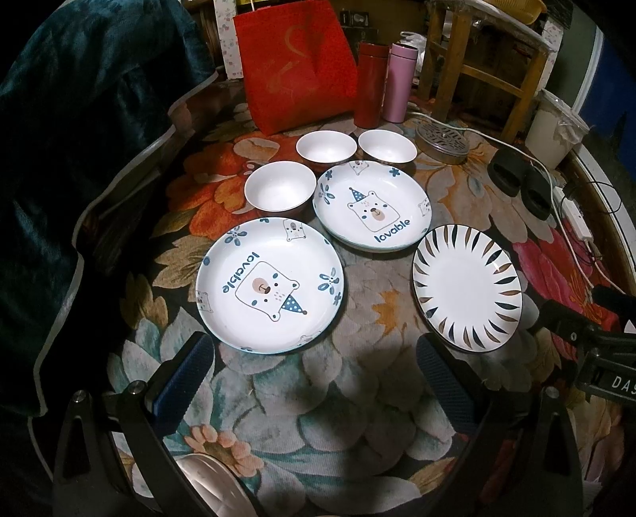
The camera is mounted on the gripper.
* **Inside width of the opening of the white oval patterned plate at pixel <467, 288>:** 183 millimeters
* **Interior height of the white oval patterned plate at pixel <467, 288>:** 25 millimeters
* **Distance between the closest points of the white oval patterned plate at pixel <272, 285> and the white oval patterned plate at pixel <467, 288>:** 99 millimeters
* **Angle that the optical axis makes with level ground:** 60 degrees
